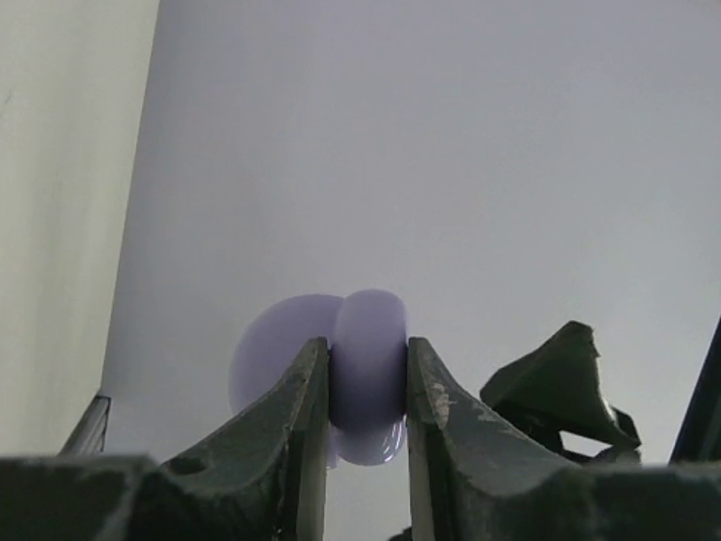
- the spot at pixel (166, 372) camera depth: 78 cm
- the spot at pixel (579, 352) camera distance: 28 cm
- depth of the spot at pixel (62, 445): 56 cm
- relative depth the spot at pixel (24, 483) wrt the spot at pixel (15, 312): -32 cm
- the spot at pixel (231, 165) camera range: 73 cm
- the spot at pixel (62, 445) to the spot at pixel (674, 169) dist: 87 cm
